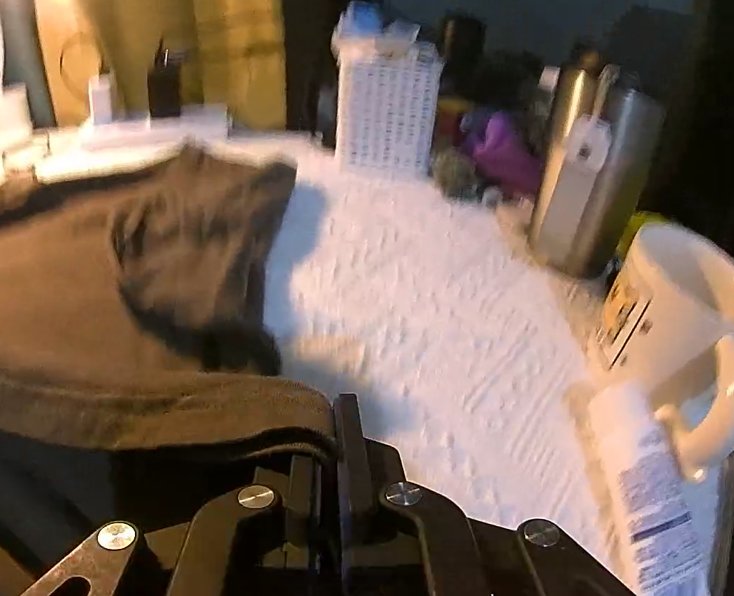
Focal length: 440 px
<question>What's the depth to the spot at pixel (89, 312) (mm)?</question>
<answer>About 227 millimeters.</answer>
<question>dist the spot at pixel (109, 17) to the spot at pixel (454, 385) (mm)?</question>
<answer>About 552 millimeters.</answer>
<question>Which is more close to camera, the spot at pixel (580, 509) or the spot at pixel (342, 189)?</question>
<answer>The spot at pixel (580, 509).</answer>
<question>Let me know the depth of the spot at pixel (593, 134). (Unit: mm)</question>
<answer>About 239 millimeters.</answer>
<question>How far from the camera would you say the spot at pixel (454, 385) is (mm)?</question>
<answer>About 224 millimeters.</answer>
